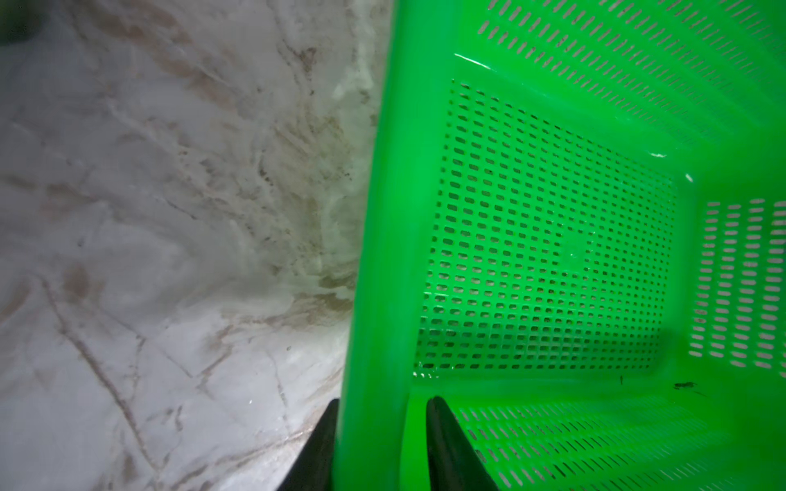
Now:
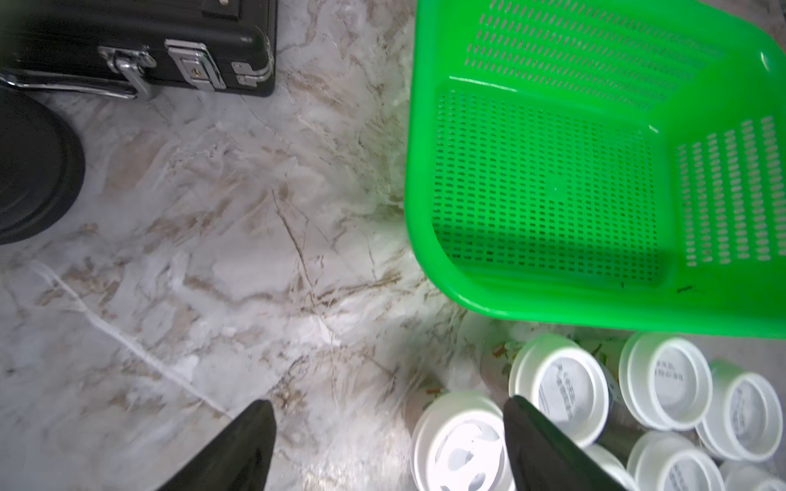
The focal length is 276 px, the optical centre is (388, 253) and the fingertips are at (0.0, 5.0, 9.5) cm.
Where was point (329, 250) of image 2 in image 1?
[194, 394]
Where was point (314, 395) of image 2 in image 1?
out of view
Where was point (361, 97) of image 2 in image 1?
[267, 72]
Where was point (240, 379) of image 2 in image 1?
out of view
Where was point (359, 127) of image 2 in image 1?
[261, 137]
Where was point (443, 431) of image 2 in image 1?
out of view
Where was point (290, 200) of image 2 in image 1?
[96, 301]
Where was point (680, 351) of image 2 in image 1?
out of view
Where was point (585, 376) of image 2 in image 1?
out of view
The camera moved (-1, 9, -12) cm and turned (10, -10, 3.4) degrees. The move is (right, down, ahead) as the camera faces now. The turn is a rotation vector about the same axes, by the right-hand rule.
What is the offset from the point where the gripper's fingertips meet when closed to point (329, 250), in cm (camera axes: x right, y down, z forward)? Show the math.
Same point in image 1: (194, 394)
Lens distortion: small
Corrected for the turn = (194, 394) rotated by (-10, 10, -3.4) degrees = (252, 453)
Disparity in y = 453 - 250 = 203 px
Pixels from centre = 453 - 253 = 200 px
Depth = (focal length · move down - pixels from centre · move ahead) / disparity = (276 · 9 - 200 · (-12)) / 203 = (2484 - (-2400)) / 203 = 4884 / 203 = 24.1 cm
Right of the camera = (x - centre x) · depth / focal length = (329 - 388) · 24.1 / 276 = -5.2 cm
Down from the camera = (y - centre y) · depth / focal length = (250 - 253) · 24.1 / 276 = -0.3 cm
Offset = (right, down, depth) - fingertips = (-5.2, -0.3, 24.1) - (0.0, 5.0, 9.5) = (-5.2, -5.3, 14.6) cm
If I closed now, would that point be between the fingertips? no
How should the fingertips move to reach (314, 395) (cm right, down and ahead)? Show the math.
Same point in image 1: out of view, so can't triangulate
Estimated depth ≈ 22.9 cm
Right of the camera ≈ -6.1 cm
Down from the camera ≈ 11.0 cm
Offset = (right, down, depth) - fingertips = (-6.1, 11.0, 22.9) - (0.0, 5.0, 9.5) = (-6.1, 6.0, 13.4) cm
If I closed now, would that point be between the fingertips? no
